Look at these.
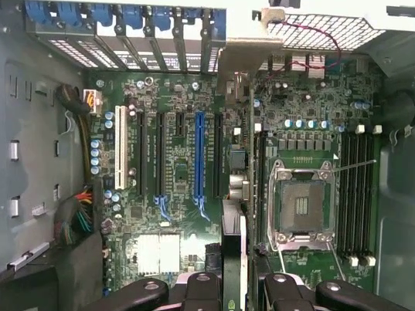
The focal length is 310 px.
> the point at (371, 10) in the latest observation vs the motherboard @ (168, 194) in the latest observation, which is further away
the motherboard @ (168, 194) in the latest observation
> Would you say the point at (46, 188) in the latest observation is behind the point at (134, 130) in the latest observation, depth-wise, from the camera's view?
no
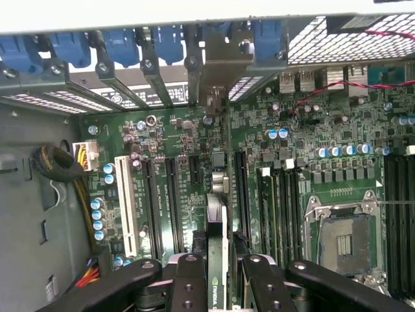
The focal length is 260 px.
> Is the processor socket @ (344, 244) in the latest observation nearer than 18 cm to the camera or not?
no
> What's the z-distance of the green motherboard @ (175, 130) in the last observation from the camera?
22.7 cm
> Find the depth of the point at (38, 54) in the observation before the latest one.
23.7 cm
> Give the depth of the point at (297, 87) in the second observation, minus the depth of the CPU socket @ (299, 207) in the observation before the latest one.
-11.9 cm
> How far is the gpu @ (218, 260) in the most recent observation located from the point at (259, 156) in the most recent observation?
12.6 cm
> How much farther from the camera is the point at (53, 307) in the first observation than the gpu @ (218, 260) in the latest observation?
9.1 cm
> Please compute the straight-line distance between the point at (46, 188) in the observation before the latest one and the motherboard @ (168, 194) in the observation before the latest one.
12.0 cm
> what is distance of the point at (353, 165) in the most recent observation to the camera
23.9 cm
